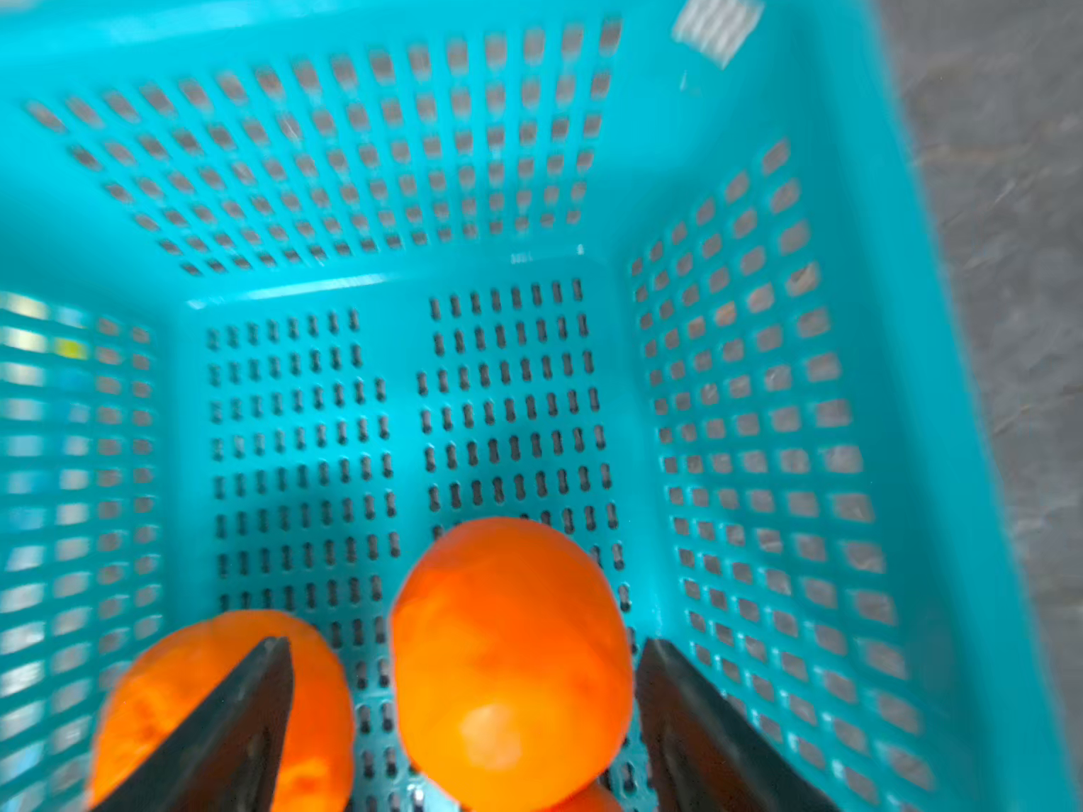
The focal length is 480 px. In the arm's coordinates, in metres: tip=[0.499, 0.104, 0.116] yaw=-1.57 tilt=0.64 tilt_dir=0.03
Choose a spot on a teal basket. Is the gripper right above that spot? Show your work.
Teal basket: pixel (332, 12)
Spot straight below the gripper: (484, 566)
Error right in the image ~ -0.037 m
Error up in the image ~ 0.137 m
Image right, in the arm's axes = (cos(yaw), sin(yaw)) = (cos(-1.57), sin(-1.57)) = (0.001, -1.000)
Image up, in the arm's axes = (-sin(yaw), cos(yaw)) = (1.000, 0.001)
Move = error right * image right + error up * image up = -0.037 * (0.001, -1.000) + 0.137 * (1.000, 0.001) = (0.137, 0.037) m
Target = tip + move = (0.499, 0.104) + (0.137, 0.037) = (0.636, 0.141) m
Length of the move = sqrt(0.137**2 + 0.037**2) = 0.142 m
Lined up (within 0.02 m)? 0.142 >= 0.02, so no
